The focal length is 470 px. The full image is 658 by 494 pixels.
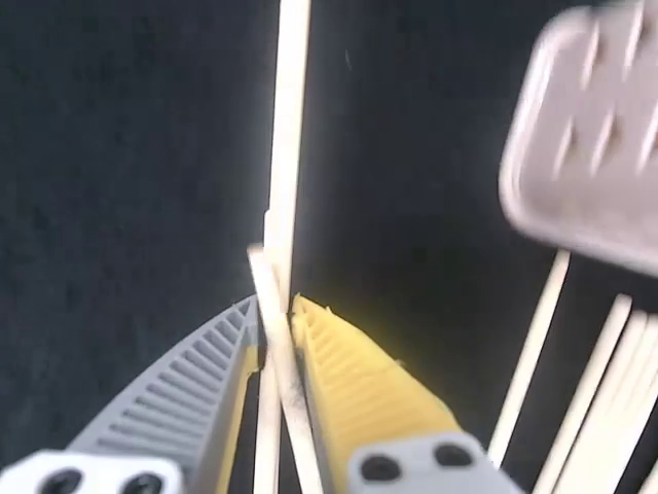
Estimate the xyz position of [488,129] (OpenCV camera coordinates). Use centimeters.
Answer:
(5.9, -3.8, 16.1)

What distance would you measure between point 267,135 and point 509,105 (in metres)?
0.083

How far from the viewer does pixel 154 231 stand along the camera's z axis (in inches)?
5.95

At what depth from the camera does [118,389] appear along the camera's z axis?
15.4 cm

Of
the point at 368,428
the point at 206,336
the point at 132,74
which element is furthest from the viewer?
the point at 132,74

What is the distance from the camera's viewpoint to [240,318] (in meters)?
0.118

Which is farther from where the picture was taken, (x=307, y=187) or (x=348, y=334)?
(x=307, y=187)

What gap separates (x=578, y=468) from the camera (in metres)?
0.184

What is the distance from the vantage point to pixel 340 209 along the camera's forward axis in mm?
158

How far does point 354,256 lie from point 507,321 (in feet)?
0.202

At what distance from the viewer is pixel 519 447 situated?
6.95 inches

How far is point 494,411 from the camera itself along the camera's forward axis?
173 millimetres

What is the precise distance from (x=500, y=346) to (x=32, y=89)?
177 millimetres

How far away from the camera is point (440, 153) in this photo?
16.0cm

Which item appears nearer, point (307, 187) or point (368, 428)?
point (368, 428)

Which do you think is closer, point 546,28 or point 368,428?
point 368,428

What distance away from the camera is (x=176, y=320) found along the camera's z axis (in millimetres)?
155

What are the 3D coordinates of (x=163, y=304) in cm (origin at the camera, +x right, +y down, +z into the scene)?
(-5.0, 2.1, 15.4)

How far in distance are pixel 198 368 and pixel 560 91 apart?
0.466 feet

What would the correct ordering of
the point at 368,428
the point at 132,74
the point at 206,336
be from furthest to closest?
the point at 132,74 > the point at 206,336 > the point at 368,428

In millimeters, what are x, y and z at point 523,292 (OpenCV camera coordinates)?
(75, 19, 170)

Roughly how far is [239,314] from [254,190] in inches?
1.97

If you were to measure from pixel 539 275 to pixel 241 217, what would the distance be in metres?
0.108
